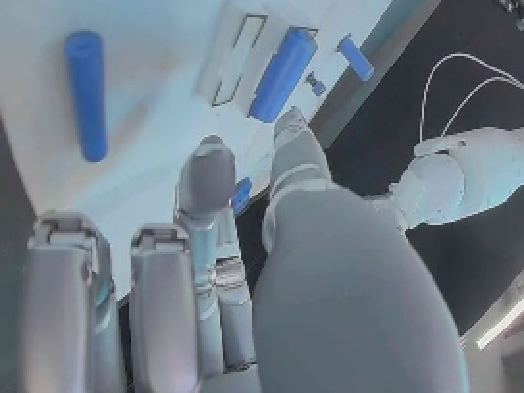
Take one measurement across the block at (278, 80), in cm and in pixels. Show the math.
Real size ≈ 6.3 cm
Edges: (257, 118), (308, 30)
Size in the image = √((308 − 257)² + (118 − 30)²) = 102 px
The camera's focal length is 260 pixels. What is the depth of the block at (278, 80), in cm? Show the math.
Depth = focal length × real size / size in the image = 260 × 6.3 / 102 = 16.1 cm
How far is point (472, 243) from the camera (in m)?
0.855
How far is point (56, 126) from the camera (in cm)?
9.4
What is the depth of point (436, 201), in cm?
33.9
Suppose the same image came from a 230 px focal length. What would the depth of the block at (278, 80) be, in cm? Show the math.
Depth = focal length × real size / size in the image = 230 × 6.3 / 102 = 14.2 cm
